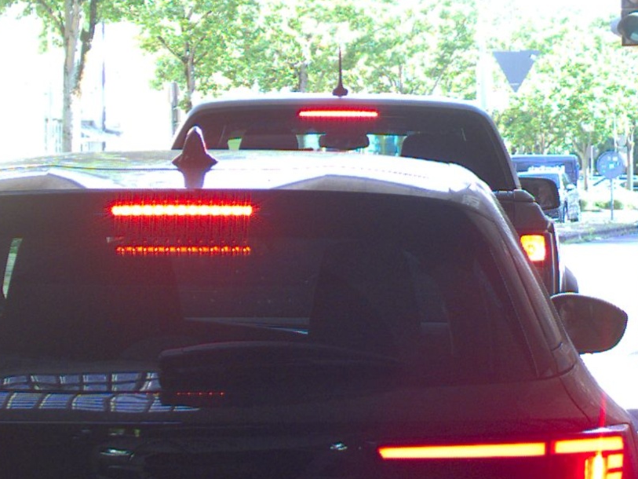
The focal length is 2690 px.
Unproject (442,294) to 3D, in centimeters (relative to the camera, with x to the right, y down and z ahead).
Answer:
(22, 10, 475)

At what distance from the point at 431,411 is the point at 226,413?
334 millimetres

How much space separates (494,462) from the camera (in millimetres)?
4335

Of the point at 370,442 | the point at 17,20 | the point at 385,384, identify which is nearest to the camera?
the point at 370,442

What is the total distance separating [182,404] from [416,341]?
0.51m

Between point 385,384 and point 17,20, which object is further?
point 17,20

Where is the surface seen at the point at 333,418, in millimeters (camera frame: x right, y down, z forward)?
(25, 292, 4429)

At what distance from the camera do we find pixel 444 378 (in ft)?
14.9

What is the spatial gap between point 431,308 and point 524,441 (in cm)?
32

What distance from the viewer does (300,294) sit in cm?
475

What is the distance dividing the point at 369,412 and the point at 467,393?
0.19 m

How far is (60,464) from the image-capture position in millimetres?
4335

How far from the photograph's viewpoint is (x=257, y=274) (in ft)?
15.6

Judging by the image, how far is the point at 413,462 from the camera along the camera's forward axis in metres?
4.31

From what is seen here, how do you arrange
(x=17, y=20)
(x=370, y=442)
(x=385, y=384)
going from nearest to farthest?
(x=370, y=442) → (x=385, y=384) → (x=17, y=20)

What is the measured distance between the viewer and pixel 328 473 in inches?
170

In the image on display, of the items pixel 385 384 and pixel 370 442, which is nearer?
pixel 370 442

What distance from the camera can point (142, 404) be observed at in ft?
14.4

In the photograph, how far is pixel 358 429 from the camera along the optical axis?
14.6ft

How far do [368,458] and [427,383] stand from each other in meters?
0.28

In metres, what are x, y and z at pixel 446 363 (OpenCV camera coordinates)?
(0.22, 0.21, 4.57)

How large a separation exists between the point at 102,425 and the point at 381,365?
59 centimetres
